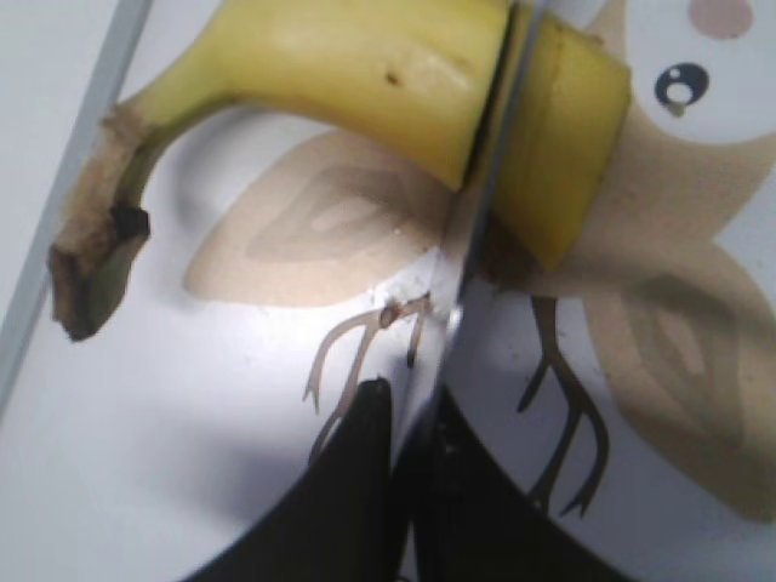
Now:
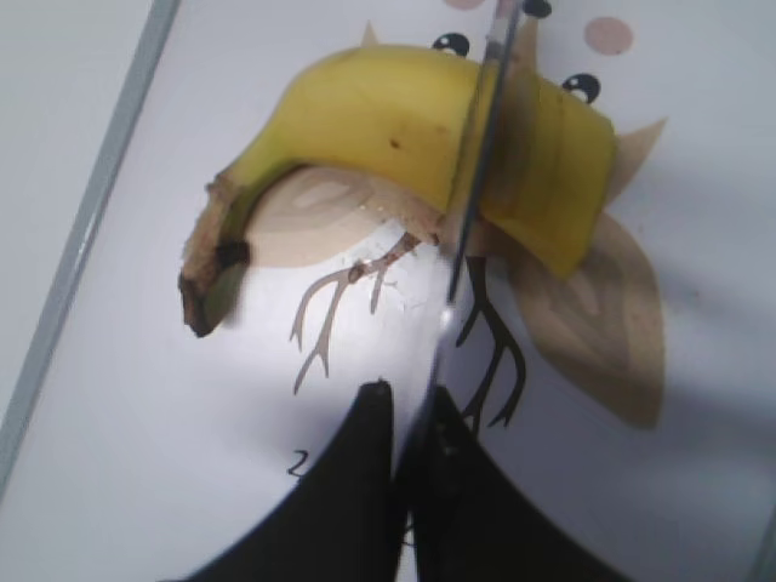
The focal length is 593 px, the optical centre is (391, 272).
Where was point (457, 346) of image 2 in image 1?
[520, 410]
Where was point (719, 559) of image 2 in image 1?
out of view
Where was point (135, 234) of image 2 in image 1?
hidden
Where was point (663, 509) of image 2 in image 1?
out of view
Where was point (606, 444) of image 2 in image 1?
[711, 539]
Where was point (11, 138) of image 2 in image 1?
out of view
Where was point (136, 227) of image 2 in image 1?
hidden
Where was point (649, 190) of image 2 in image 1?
[771, 215]
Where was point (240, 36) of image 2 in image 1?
out of view
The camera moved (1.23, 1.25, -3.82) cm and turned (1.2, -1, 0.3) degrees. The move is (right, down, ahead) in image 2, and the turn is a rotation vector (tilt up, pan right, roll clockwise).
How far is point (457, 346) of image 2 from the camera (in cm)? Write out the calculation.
Match in image 1: (520, 410)
Lens distortion: small
Corrected for the turn = (520, 410) rotated by (-1.2, 1, -0.3) degrees = (532, 423)
Parallax in y = 423 - 346 = 77 px
Pixels from centre = 423 - 272 = 151 px
Depth = (focal length · move down - pixels from centre · move ahead) / parallax = (593 · 1.25 - 151 · (-3.82)) / 77 = (741.25 - (-576.82)) / 77 = 1318.07 / 77 = 17.1 cm
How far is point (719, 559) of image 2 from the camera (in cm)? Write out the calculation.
Match in image 1: out of view, so can't triangulate
Estimated depth ≈ 16.4 cm
